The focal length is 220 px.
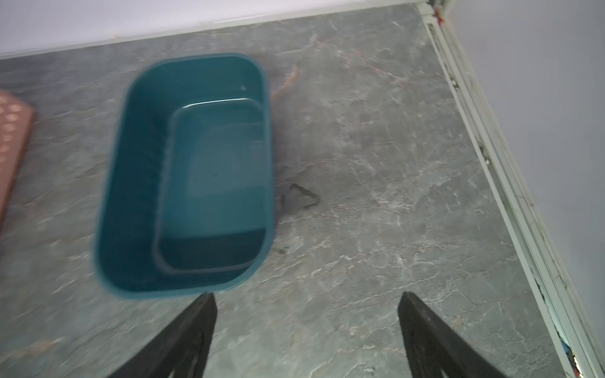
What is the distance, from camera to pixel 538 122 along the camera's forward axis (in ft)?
0.803

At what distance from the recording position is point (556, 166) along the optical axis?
0.759ft

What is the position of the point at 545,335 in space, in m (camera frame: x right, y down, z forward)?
(0.243, 0.137, 0.214)

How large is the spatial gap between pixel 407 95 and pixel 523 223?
0.202m

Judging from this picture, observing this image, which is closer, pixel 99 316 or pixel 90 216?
pixel 99 316

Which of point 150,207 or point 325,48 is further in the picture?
point 325,48

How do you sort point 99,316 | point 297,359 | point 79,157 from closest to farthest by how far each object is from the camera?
point 297,359 < point 99,316 < point 79,157

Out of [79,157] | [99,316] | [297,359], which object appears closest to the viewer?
[297,359]

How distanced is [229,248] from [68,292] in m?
0.187

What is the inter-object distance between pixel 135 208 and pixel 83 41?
361 mm

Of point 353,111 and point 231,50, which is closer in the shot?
point 353,111

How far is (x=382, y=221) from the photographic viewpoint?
0.254 meters

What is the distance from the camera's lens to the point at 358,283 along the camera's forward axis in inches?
9.32

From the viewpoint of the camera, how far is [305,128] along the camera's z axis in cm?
29.2

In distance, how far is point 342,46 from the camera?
33.0cm

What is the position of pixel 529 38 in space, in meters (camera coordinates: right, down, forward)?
(0.271, -0.169, 0.245)

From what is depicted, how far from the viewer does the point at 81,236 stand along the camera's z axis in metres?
0.270

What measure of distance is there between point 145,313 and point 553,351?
419 mm

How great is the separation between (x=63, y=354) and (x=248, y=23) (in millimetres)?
469

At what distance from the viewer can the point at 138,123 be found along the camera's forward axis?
0.825 feet

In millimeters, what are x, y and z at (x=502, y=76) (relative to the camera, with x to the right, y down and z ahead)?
(273, -144, 282)

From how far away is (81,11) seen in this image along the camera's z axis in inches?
13.57

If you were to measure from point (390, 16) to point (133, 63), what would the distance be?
42.5 cm
